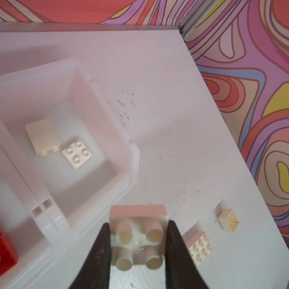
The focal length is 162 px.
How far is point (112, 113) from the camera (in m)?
0.212
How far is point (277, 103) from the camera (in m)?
0.422
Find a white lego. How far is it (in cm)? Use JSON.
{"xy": [138, 238], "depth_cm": 8.6}
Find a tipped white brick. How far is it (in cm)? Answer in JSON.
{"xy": [42, 136], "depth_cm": 21.9}
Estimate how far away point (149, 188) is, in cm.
29.8
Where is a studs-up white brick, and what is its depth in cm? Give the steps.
Position in the image: (77, 153)
Opposite edges: (70, 145), (84, 162)
Apparent size = √((84 − 70)² + (162 − 145)²) = 22 px
Physical size ≈ 3.3 cm
Distance from the camera = focal length × physical size / apparent size = 162 × 3.3 / 22 = 24.3 cm
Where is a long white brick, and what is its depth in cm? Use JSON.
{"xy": [199, 246], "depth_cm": 29.1}
